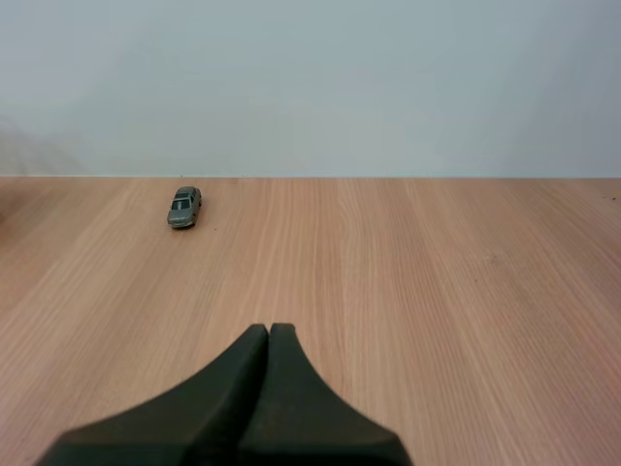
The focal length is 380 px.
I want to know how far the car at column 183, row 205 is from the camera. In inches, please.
15.6 inches
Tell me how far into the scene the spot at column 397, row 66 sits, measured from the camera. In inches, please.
16.1 inches
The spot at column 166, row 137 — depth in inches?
18.2 inches
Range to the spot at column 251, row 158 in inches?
18.8 inches
